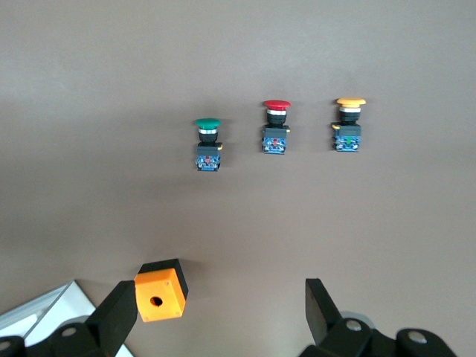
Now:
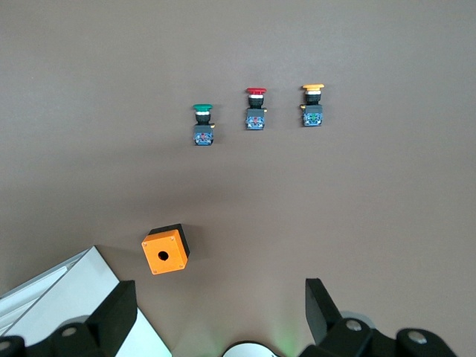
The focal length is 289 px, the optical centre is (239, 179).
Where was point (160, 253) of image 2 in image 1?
[152, 299]
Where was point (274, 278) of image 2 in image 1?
[287, 321]
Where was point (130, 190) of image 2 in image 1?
[117, 219]
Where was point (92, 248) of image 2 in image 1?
[72, 283]
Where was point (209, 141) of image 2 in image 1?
[215, 166]
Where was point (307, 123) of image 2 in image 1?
[340, 147]
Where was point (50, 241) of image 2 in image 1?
[21, 273]
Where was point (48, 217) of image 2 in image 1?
[18, 246]
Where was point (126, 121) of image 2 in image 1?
[111, 136]
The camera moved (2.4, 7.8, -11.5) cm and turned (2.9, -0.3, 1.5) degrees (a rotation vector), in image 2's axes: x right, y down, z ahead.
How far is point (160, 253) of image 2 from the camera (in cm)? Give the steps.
Same point in image 1: (152, 299)
Lens distortion: small
Corrected for the turn = (152, 299) rotated by (-2.9, 0.3, -1.5) degrees = (155, 319)
Shift in y = 319 - 253 = 66 px
Pixels from centre = 319 - 179 = 140 px
Depth = (focal length · move down - pixels from centre · move ahead) / shift = (289 · 7.8 - 140 · (-11.5)) / 66 = (2254.2 - (-1610)) / 66 = 3864.2 / 66 = 58.5 cm
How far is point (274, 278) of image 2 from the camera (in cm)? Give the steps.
Same point in image 1: (287, 321)
Lens distortion: small
Corrected for the turn = (287, 321) rotated by (-2.9, 0.3, -1.5) degrees = (294, 338)
Shift in y = 338 - 278 = 60 px
Pixels from centre = 338 - 179 = 159 px
Depth = (focal length · move down - pixels from centre · move ahead) / shift = (289 · 7.8 - 159 · (-11.5)) / 60 = (2254.2 - (-1828.5)) / 60 = 4082.7 / 60 = 68.0 cm
